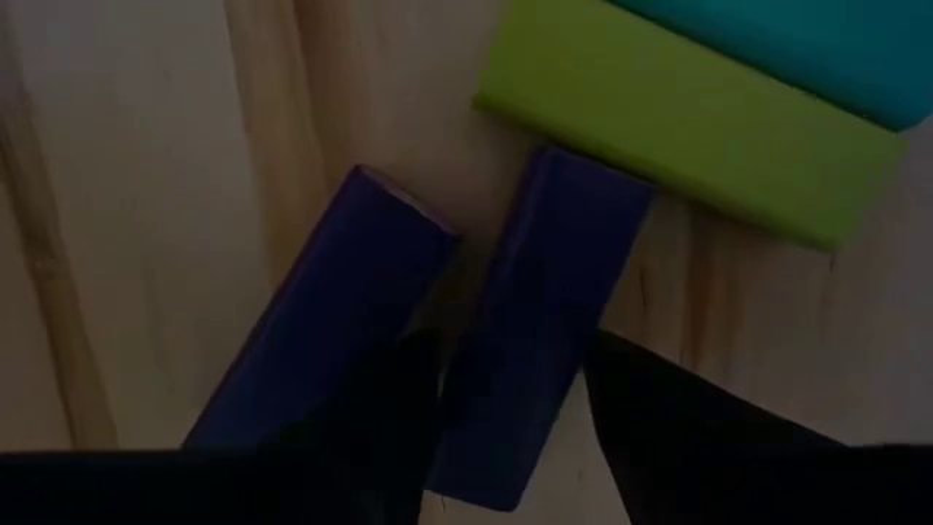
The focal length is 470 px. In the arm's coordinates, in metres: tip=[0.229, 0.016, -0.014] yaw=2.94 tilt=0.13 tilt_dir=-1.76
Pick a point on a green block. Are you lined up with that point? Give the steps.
Green block: pixel (687, 124)
Spot straight below the gripper: (513, 349)
Offset right in the image ~ 0.026 m
Offset up in the image ~ 0.048 m
Image right, in the arm's axes = (cos(yaw), sin(yaw)) = (cos(2.94), sin(2.94)) = (-0.980, 0.200)
Image up, in the arm's axes = (-sin(yaw), cos(yaw)) = (-0.200, -0.980)
Move = offset right * image right + offset up * image up = 0.026 * (-0.980, 0.200) + 0.048 * (-0.200, -0.980) = (-0.035, -0.042) m
Target = tip + move = (0.229, 0.016) + (-0.035, -0.042) = (0.194, -0.026) m
Length of the move = sqrt((-0.035)**2 + (-0.042)**2) = 0.055 m
Lined up (within 0.02 m)? 0.055 >= 0.02, so no
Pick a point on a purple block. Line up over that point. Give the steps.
Purple block: pixel (544, 321)
Spot straight below the gripper: (513, 349)
Offset right in the image ~ 0.004 m
Offset up in the image ~ 0.013 m
Image right, in the arm's axes = (cos(yaw), sin(yaw)) = (cos(2.94), sin(2.94)) = (-0.980, 0.200)
Image up, in the arm's axes = (-sin(yaw), cos(yaw)) = (-0.200, -0.980)
Move = offset right * image right + offset up * image up = 0.004 * (-0.980, 0.200) + 0.013 * (-0.200, -0.980) = (-0.007, -0.012) m
Target = tip + move = (0.229, 0.016) + (-0.007, -0.012) = (0.222, 0.004) m
Length of the move = sqrt((-0.007)**2 + (-0.012)**2) = 0.014 m
Lined up already (within 0.02 m)? 0.014 < 0.02, so yes
